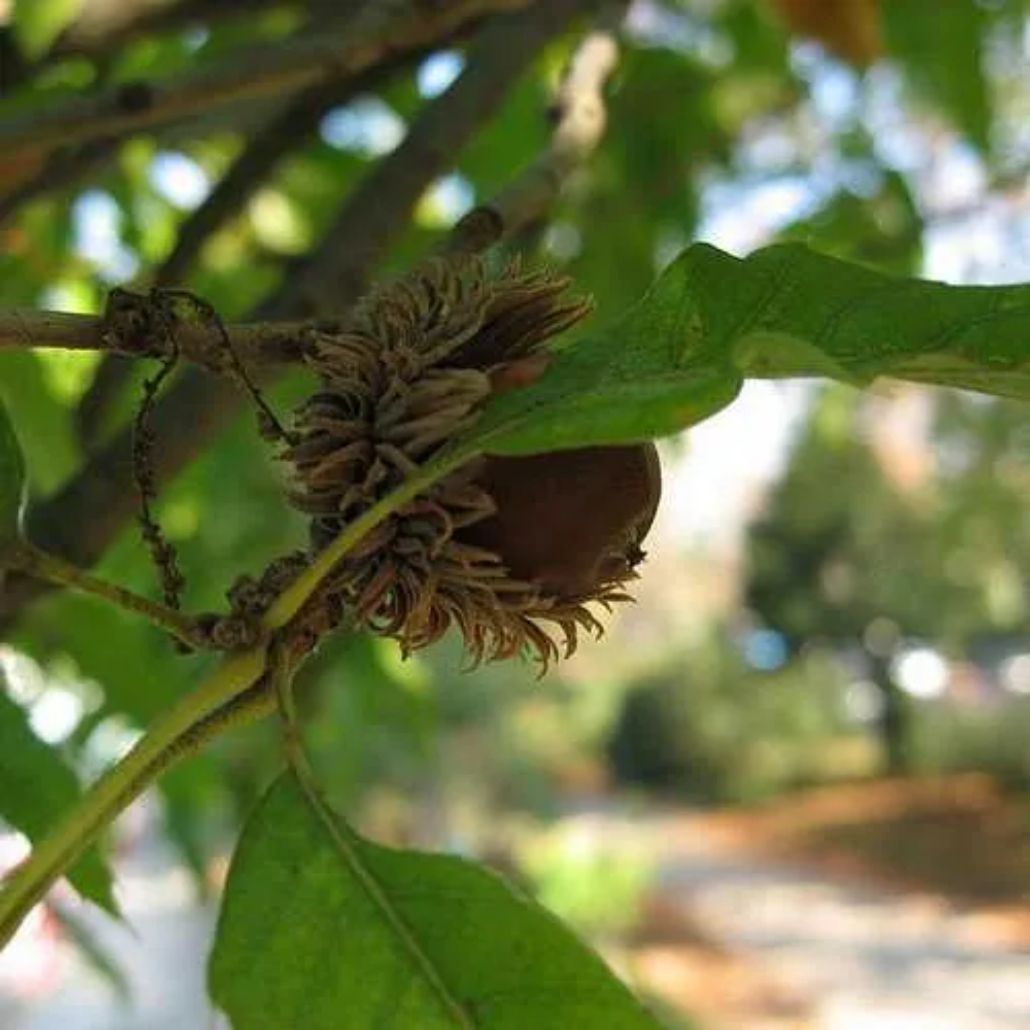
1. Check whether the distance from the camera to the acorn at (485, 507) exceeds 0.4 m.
No.
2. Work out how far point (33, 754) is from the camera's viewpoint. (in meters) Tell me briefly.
Estimated at 0.240 m.
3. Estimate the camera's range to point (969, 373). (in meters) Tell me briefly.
Close to 0.211 m.
